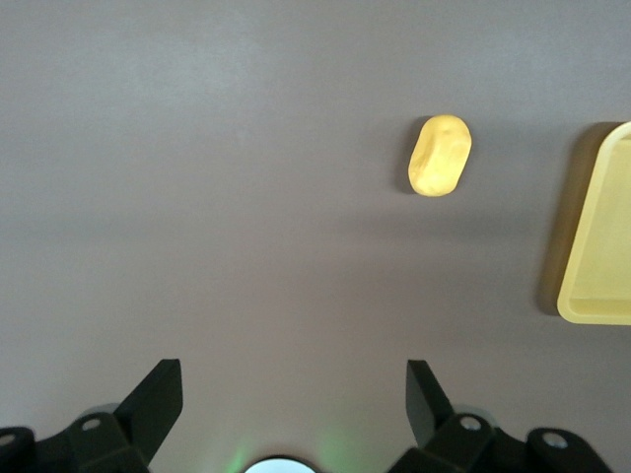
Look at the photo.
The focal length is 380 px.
In this picture, how far from the camera is the potato at <440, 155>?
[a] 78.0 centimetres
[b] 40.4 centimetres
[b] 40.4 centimetres

Measured from the camera, is the spot at pixel <528, 20> farther than the spot at pixel <427, 306>?
[a] No
[b] Yes
[a] No

Depth check: which is nearer the camera, the spot at pixel <529, 85> or the spot at pixel <176, 241>?
[a] the spot at pixel <176, 241>
[b] the spot at pixel <529, 85>
[b] the spot at pixel <529, 85>

